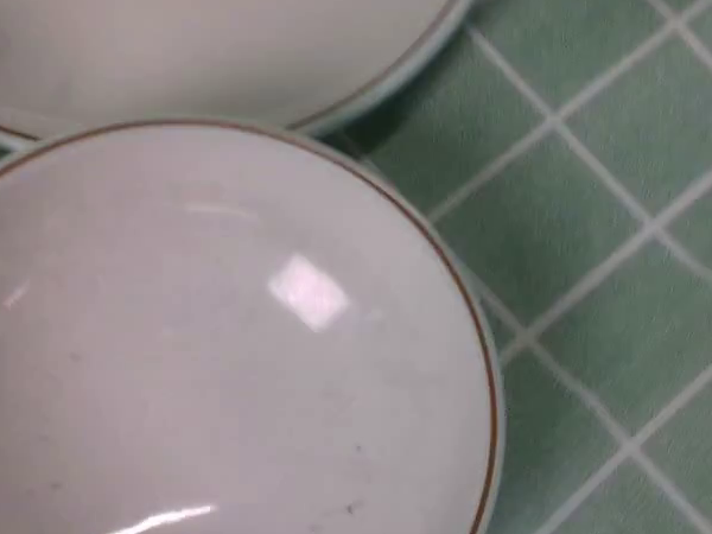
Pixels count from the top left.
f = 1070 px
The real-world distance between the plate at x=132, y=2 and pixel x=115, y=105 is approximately 3cm.
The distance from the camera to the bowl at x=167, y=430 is 26cm.
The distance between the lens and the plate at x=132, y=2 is 29cm.
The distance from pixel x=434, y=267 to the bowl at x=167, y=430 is 8cm.
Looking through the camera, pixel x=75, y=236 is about 26cm away.
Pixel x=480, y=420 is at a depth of 25cm.
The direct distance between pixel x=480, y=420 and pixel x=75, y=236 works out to 11cm.
